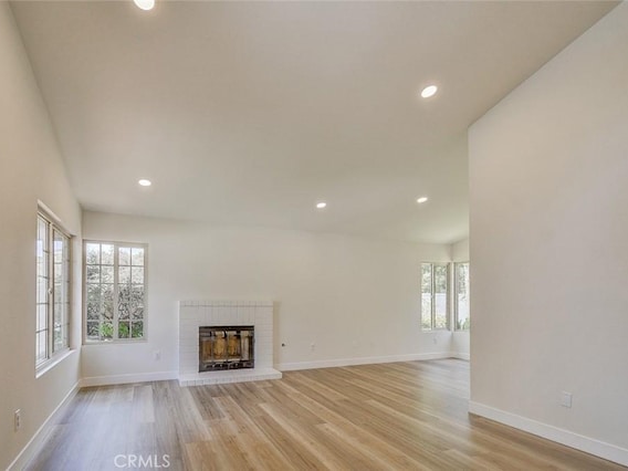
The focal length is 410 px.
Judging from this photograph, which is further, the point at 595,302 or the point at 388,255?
the point at 388,255

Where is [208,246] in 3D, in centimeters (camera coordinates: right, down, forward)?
(-167, 17, 639)

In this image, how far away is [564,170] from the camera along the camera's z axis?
3.64 m

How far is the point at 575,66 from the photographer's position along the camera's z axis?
360 centimetres

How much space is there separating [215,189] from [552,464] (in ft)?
14.4

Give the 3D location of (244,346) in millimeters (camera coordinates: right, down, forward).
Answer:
(-1088, 1745, 6379)

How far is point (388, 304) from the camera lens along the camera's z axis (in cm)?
795

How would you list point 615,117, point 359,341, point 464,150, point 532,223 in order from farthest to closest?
point 359,341 → point 464,150 → point 532,223 → point 615,117

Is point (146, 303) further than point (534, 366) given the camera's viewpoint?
Yes

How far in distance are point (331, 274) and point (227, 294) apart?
1955mm

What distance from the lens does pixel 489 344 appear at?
14.1ft

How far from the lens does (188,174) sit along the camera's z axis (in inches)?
188

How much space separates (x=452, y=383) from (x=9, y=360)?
17.8 ft

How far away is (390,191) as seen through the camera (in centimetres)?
588

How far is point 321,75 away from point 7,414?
10.8 ft

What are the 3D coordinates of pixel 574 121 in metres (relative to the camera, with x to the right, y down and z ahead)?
(2.23, -0.98, 3.59)

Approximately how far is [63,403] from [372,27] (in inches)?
187

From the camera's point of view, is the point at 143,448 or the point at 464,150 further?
the point at 464,150

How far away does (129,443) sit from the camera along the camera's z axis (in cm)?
341

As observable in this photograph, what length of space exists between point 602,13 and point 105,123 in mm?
4259

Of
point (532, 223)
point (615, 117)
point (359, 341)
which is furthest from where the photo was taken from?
point (359, 341)

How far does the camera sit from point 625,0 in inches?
127

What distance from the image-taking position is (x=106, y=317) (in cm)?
573
